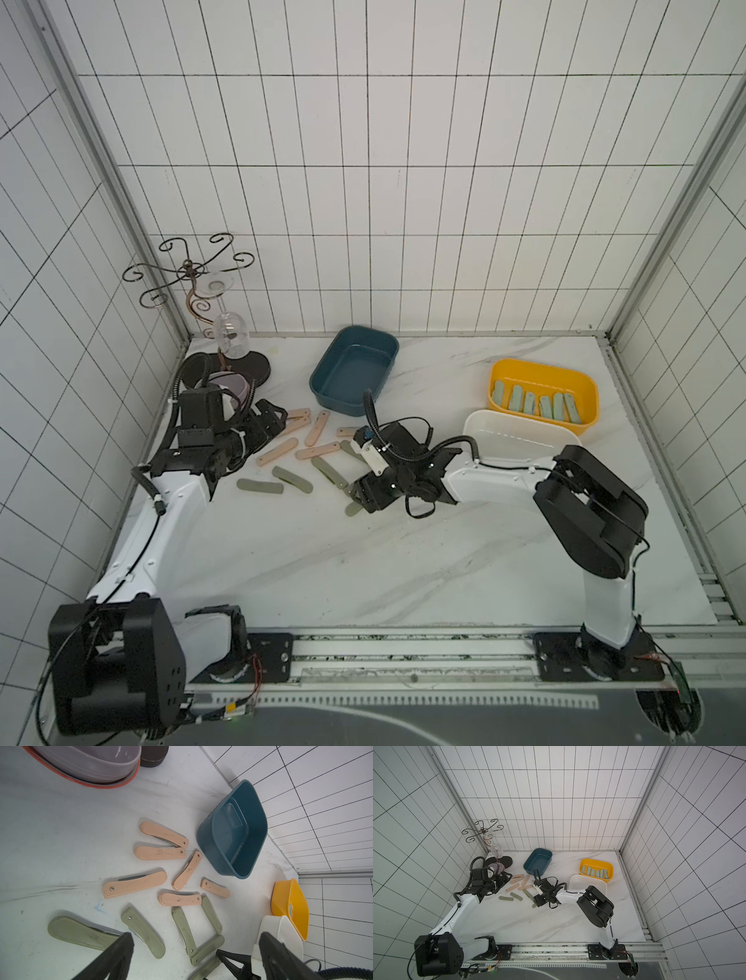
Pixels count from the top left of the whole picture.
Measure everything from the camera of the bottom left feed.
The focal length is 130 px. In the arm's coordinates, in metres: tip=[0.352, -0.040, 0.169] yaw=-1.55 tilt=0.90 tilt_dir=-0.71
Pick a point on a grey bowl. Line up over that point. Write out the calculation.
Grey bowl: pixel (91, 764)
Spot straight below the gripper: (133, 909)
Gap right in the picture: about -0.069 m
Gap up in the picture: about 0.144 m
Picture right, in the arm's axes = (cos(yaw), sin(yaw)) = (cos(-1.55), sin(-1.55)) = (0.021, -1.000)
Picture up, in the arm's axes = (-sin(yaw), cos(yaw)) = (1.000, 0.021)
Move = gap right * picture right + gap up * picture up = -0.069 * (0.021, -1.000) + 0.144 * (1.000, 0.021) = (0.143, 0.072) m
Target = tip + move = (0.352, -0.040) + (0.143, 0.072) = (0.495, 0.032) m
Distance to move = sqrt(0.143^2 + 0.072^2) = 0.160 m
Lined up before the move (within 0.02 m)? 0.160 >= 0.02, so no
